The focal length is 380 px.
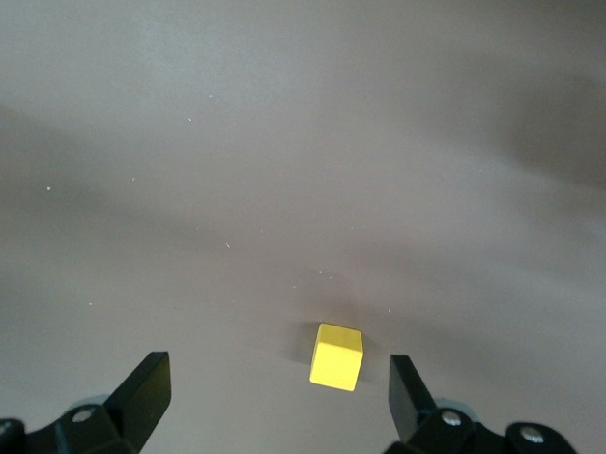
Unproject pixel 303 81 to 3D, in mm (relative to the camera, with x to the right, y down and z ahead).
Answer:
(1, -151, 387)

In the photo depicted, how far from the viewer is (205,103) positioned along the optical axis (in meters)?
0.40

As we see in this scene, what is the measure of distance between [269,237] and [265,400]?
0.699ft

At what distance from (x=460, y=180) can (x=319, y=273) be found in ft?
0.60

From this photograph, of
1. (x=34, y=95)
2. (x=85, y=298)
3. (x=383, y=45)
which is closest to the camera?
(x=383, y=45)

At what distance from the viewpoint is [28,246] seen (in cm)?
45.8

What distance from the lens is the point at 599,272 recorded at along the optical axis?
0.40 m

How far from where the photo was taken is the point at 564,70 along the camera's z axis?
36.1cm

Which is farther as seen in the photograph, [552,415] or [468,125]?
[552,415]

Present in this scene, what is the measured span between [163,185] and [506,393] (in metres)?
0.47

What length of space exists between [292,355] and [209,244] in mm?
167

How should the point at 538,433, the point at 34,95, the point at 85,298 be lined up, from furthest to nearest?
the point at 85,298, the point at 34,95, the point at 538,433

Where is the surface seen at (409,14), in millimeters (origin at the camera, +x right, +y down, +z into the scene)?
(105, -209, 365)

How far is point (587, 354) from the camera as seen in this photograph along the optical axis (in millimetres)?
418

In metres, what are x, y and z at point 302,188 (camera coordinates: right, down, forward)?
(-0.001, -0.042, 0.410)

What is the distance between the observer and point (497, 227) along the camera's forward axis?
0.40m

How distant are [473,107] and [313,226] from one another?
20.6 cm

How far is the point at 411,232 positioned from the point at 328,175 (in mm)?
110

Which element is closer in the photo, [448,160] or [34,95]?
[448,160]

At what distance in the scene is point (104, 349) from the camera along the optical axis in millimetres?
479

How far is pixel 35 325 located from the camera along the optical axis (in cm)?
48.1

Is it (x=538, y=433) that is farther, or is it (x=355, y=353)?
(x=355, y=353)

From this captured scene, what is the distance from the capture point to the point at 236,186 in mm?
417
